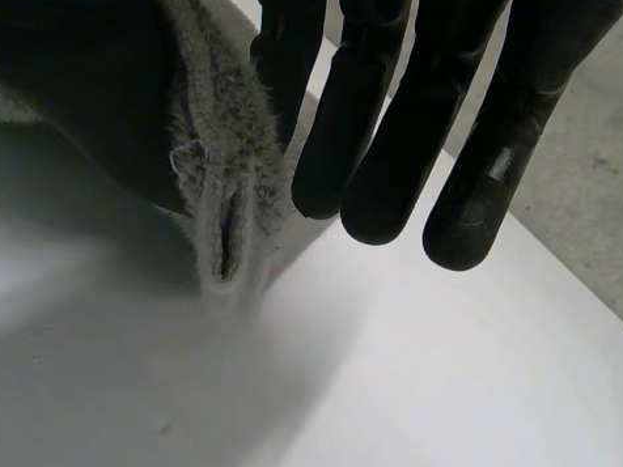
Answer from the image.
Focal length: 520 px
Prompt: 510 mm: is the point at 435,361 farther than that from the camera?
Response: no

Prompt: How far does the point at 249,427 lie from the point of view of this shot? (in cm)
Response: about 20.3 cm

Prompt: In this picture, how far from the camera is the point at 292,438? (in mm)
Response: about 212 mm

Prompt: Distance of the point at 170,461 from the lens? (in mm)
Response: about 176 mm

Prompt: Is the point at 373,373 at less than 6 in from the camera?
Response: no

